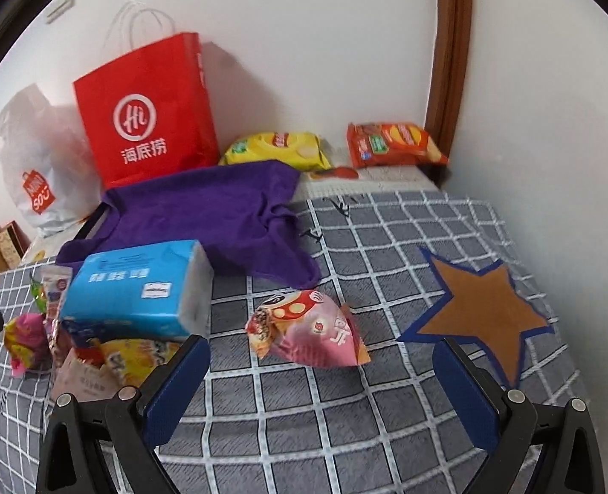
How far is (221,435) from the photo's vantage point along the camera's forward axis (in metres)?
0.148

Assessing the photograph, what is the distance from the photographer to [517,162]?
31.2 cm

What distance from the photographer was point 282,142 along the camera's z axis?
44.8 centimetres

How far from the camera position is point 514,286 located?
233 mm

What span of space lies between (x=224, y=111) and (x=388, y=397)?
1.719 ft

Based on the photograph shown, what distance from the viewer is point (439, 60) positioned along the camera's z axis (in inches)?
15.25

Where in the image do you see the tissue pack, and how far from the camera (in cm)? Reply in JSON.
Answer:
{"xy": [137, 288], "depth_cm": 18.6}

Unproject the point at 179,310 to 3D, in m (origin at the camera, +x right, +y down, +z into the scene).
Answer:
(-0.093, 0.046, 0.176)

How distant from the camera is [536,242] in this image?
11.67 inches

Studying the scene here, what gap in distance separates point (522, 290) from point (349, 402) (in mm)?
241

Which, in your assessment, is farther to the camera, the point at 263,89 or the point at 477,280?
the point at 263,89

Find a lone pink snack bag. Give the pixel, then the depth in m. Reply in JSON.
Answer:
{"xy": [312, 330], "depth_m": 0.166}

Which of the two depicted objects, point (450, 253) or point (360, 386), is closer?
point (360, 386)

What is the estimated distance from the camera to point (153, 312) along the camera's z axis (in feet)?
0.568

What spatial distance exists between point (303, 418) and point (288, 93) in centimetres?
51.1

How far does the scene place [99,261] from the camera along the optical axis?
0.695 feet

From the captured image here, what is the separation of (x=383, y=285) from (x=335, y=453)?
16.3 centimetres

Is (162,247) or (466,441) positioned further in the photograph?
(162,247)

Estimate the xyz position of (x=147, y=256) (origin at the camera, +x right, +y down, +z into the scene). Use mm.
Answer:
(-144, 7, 212)
